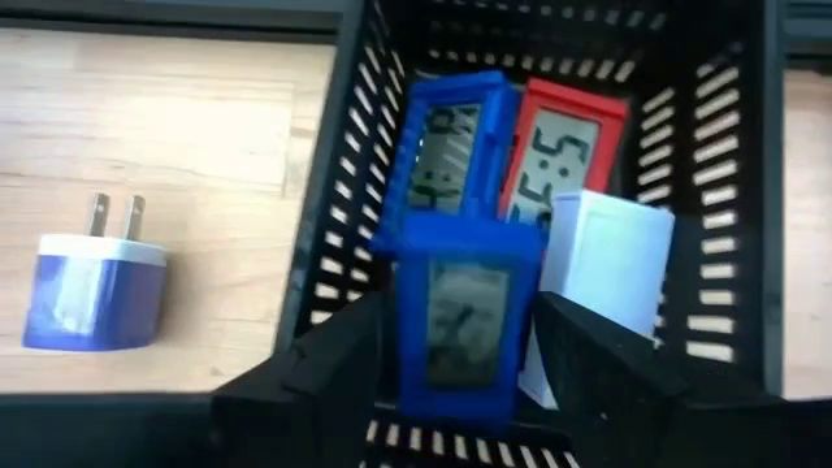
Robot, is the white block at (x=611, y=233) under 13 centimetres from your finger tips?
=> yes
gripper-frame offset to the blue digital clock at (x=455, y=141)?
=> 0.2 centimetres to the right, 3.6 centimetres up, 4.9 centimetres forward
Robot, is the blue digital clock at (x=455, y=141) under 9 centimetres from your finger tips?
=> yes
